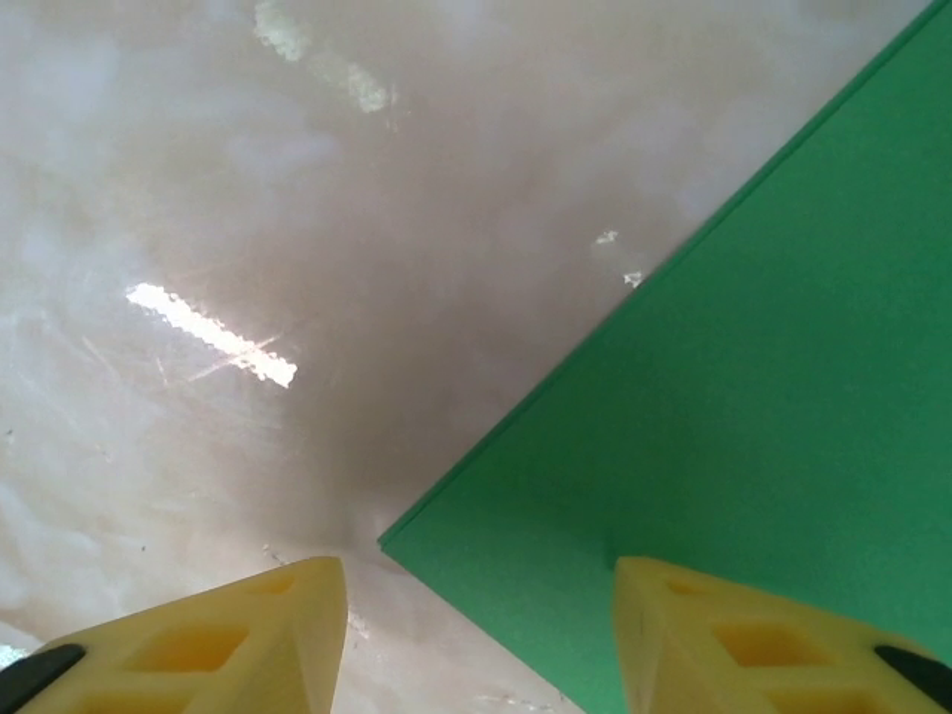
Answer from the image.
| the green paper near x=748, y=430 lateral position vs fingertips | Right 4.2 centimetres |
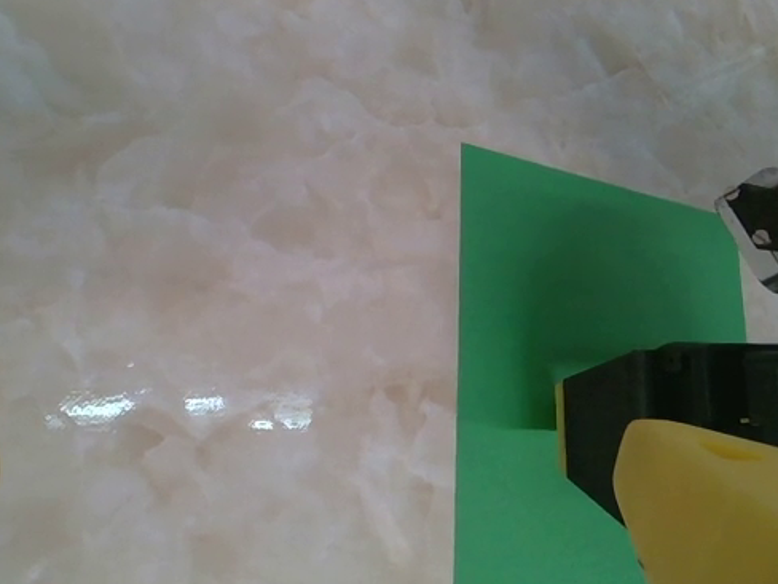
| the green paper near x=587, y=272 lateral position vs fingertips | Right 13.4 centimetres |
